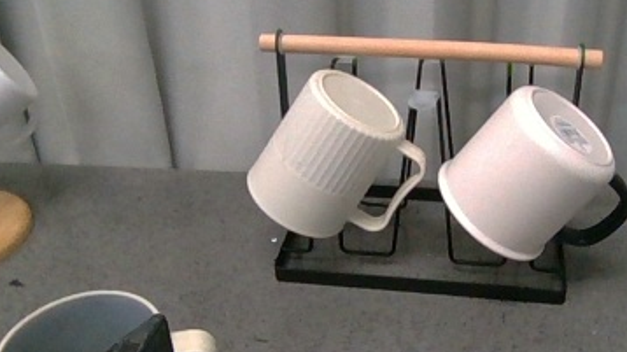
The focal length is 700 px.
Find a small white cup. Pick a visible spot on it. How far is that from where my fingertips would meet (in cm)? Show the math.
Where the fingertips would meet: at (448, 333), depth: about 10.0 cm
Small white cup: at (538, 160), depth: about 43.9 cm
Forward = object depth - fingertip depth = 43.9 - 10.0 = 33.9 cm
Right of the fingertips: about 8.3 cm
Down from the fingertips: about -3.3 cm
Total distance = sqrt(forward^2 + right^2 + down^2) = sqrt(33.9^2 + 8.3^2 + (-3.3)^2) = 35.1 cm
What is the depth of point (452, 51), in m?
0.501
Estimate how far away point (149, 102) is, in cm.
68.0
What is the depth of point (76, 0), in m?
0.611
